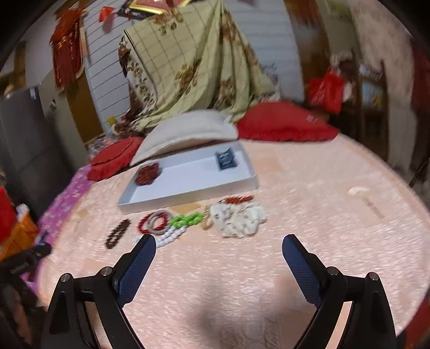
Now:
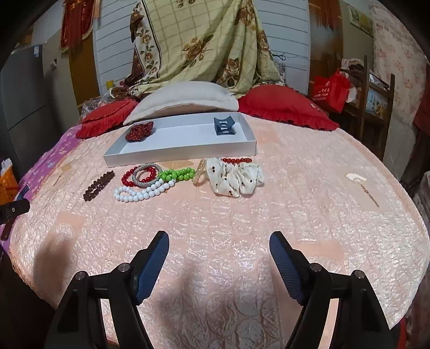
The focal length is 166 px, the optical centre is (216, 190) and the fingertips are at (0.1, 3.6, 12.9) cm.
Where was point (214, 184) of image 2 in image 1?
[220, 229]
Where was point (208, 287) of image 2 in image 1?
[221, 319]
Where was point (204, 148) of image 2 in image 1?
[208, 190]
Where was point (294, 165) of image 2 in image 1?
[295, 193]
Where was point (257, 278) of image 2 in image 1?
[260, 309]
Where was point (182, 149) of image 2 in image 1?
[188, 194]
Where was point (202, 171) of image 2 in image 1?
[209, 215]
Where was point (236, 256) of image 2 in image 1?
[242, 292]
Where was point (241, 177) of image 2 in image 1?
[243, 219]
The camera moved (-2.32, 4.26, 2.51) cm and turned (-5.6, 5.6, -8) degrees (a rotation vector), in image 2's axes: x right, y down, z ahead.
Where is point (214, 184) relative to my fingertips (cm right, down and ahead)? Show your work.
Same point in image 1: (220, 229)
Lens distortion: small
Corrected for the turn = (220, 229) rotated by (5.6, -5.6, 8) degrees = (200, 211)
Disparity in y = 211 − 184 = 27 px
Pixels from centre = 211 − 190 = 21 px
Depth = (focal length × move down − pixels from centre × move ahead) ÷ disparity = (166 × 4.26 − 21 × 2.51) ÷ 27 = (707.16 − 52.71) ÷ 27 = 654.45 ÷ 27 = 24.2 cm
Right of the camera = (x − centre x) × depth ÷ focal length = (214 − 216) × 24.2 ÷ 166 = -0.3 cm
Down from the camera = (y − centre y) × depth ÷ focal length = (184 − 190) × 24.2 ÷ 166 = -0.9 cm
From the fingertips = (right, down, depth) − fingertips = (-0.3, -0.9, 24.2) − (0.1, 3.6, 12.9) = (-0.4, -4.5, 11.3) cm
Would closing now pinch that exact spot? no
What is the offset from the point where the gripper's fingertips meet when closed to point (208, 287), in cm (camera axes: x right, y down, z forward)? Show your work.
Same point in image 1: (221, 319)
Lens distortion: too large to triangulate
Depth by eye ≈ 14.6 cm
Right of the camera ≈ -0.8 cm
Down from the camera ≈ 9.7 cm
From the fingertips = (right, down, depth) − fingertips = (-0.8, 9.7, 14.6) − (0.1, 3.6, 12.9) = (-0.9, 6.1, 1.7) cm
Would closing now pinch that exact spot? no
